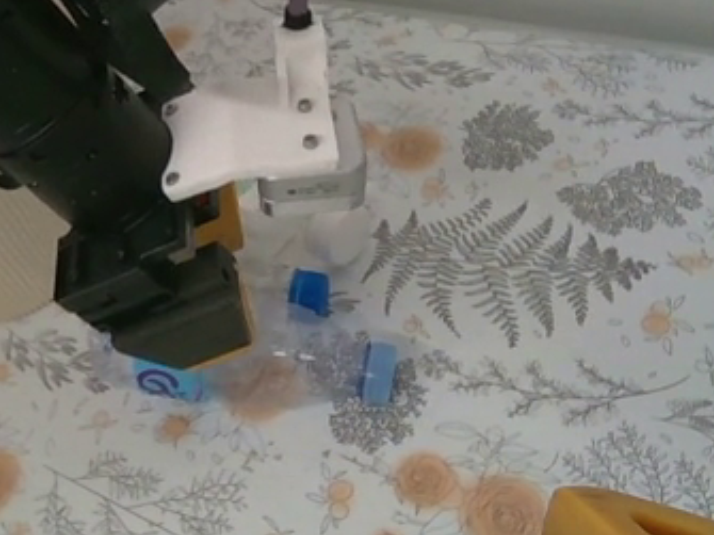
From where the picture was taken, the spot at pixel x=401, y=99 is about 23.6in away.
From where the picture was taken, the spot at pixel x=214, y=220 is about 13.2in away.
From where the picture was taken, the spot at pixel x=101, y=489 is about 18.0in away.
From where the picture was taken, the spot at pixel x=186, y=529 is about 17.1in away.
